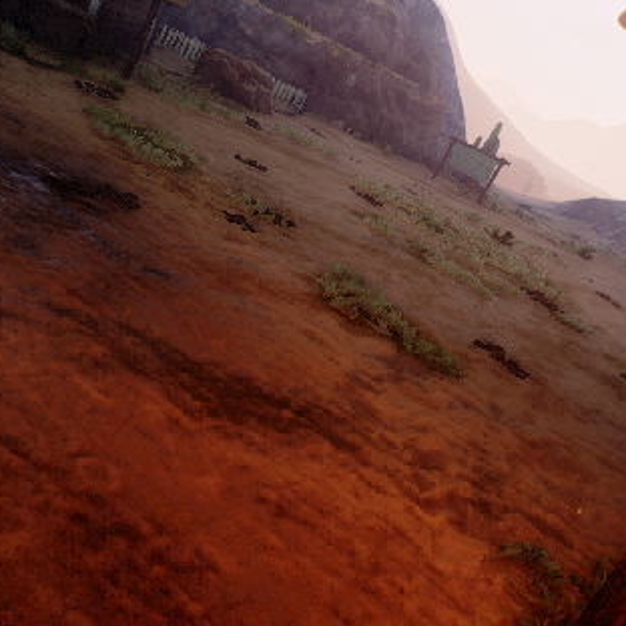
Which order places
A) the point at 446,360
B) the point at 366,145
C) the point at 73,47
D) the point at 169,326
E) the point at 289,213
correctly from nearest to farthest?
the point at 169,326, the point at 446,360, the point at 289,213, the point at 73,47, the point at 366,145

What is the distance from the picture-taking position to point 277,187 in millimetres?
10442

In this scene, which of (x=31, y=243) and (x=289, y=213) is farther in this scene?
(x=289, y=213)

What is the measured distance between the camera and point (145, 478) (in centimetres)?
284

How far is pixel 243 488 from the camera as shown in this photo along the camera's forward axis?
3.14 metres

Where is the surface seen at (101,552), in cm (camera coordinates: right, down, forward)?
(-76, 83, 238)

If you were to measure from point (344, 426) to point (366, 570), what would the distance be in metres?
1.12

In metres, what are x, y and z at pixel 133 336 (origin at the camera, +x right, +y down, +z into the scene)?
(-1.07, 0.12, 3.78)

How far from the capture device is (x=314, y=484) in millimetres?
3439

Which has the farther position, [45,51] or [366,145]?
[366,145]

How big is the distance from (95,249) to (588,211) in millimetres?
58615

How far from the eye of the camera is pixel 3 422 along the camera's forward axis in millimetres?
2656

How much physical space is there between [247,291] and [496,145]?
34.8 metres

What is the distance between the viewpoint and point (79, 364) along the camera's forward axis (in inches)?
129

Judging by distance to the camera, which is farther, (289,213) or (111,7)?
(111,7)

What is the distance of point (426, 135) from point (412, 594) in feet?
113

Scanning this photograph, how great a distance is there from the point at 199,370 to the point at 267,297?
1750 mm

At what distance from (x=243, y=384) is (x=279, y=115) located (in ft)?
68.2

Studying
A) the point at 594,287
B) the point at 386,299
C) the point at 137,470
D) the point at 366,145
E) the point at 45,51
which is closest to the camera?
the point at 137,470

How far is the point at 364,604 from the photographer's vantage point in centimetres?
289

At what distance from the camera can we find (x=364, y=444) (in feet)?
13.4

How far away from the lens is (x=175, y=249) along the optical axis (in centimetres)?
547

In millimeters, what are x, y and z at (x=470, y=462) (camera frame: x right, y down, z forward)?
(1019, 950, 4657)
